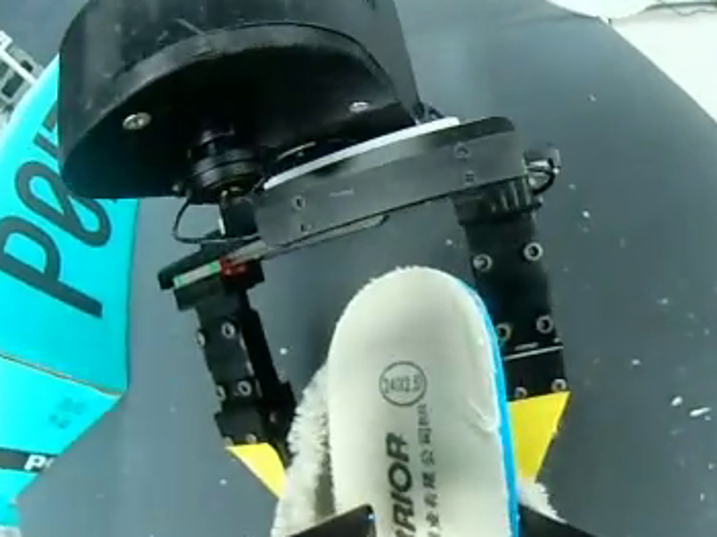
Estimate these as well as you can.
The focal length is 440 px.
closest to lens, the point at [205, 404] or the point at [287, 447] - The point at [287, 447]
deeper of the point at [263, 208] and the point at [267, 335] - The point at [267, 335]
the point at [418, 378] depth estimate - 0.11 meters
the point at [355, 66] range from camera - 0.08 meters
